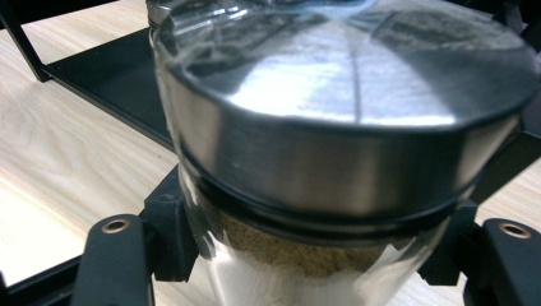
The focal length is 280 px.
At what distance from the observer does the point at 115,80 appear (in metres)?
0.33

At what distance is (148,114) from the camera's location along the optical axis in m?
0.29

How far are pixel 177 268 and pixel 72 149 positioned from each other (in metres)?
0.24

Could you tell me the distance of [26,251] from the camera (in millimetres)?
191

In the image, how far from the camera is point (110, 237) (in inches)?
2.49

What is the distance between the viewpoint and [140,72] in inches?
13.49

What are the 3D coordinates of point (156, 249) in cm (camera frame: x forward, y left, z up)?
(7.3, 3.0, -2.5)

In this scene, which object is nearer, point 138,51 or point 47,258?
point 47,258

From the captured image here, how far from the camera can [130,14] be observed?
47.9cm

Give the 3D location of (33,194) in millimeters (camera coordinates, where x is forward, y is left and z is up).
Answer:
(222, 190, -33)

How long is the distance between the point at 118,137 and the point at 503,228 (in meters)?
0.30

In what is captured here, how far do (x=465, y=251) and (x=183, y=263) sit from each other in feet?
0.25

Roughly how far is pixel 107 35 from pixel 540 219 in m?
0.57

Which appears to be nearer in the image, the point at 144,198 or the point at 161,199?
the point at 161,199

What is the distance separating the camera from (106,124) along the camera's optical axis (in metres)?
0.29

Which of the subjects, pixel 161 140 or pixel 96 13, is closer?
pixel 161 140

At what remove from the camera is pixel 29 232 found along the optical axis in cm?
20.1
